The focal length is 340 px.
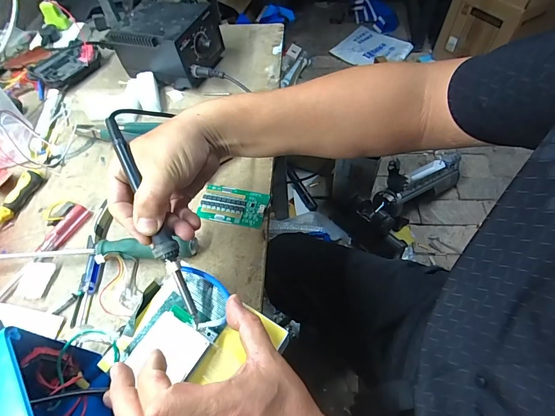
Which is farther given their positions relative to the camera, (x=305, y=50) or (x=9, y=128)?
(x=305, y=50)

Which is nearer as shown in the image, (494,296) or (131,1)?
(494,296)

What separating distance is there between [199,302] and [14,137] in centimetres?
40.1

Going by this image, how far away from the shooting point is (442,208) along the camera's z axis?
1.255 metres

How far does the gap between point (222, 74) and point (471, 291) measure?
1.480 ft

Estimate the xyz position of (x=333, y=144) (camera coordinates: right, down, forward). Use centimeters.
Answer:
(5.8, -6.6, 36.6)

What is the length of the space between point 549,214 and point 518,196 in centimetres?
2.4

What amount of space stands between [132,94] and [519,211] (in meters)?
0.552

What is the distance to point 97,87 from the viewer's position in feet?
2.001

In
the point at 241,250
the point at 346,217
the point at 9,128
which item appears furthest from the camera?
the point at 346,217

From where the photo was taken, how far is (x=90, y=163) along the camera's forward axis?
1.695 feet

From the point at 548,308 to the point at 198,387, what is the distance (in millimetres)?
258

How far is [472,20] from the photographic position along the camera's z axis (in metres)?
1.437

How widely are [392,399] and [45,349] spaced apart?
0.345m

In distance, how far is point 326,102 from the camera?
1.133 ft

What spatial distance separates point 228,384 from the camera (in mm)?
242

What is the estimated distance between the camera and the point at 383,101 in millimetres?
347

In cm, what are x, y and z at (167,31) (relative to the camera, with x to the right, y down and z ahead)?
(-16.5, -26.4, 52.6)

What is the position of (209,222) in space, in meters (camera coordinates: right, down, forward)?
(-0.088, 0.020, 0.444)

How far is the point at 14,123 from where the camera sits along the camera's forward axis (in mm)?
499

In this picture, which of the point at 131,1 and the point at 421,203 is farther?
the point at 421,203

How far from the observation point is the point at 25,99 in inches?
23.76

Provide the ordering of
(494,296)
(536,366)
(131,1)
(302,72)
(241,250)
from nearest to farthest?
(536,366) → (494,296) → (241,250) → (131,1) → (302,72)
